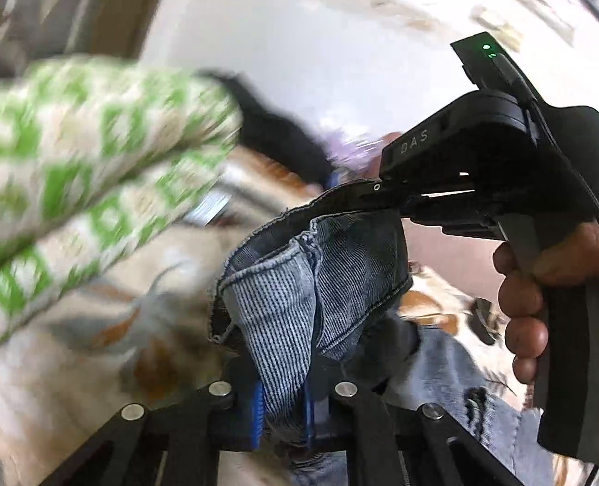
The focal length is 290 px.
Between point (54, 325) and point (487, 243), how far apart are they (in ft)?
2.191

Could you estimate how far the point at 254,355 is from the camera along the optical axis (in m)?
0.086

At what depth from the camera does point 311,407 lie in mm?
72

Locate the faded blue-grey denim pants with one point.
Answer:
[311,284]

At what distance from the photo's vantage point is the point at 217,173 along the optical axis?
36.3cm

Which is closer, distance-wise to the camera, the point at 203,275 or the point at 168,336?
the point at 168,336

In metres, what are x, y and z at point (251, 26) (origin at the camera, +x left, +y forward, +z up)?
(0.134, 0.696, 0.688)

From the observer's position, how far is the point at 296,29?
26.62 inches

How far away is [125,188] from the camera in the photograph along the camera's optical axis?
0.221m

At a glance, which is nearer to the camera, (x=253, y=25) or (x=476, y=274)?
(x=476, y=274)

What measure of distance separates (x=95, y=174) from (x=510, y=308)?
25.5 cm

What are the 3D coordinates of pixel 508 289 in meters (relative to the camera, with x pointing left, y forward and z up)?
(-0.093, 0.099, -0.019)

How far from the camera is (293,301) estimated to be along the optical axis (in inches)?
3.72

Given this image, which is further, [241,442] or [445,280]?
[445,280]

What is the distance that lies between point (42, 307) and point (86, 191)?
92mm

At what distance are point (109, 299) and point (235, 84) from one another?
1.946ft

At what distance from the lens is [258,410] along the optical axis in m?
0.070

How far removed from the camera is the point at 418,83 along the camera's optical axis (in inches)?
25.85
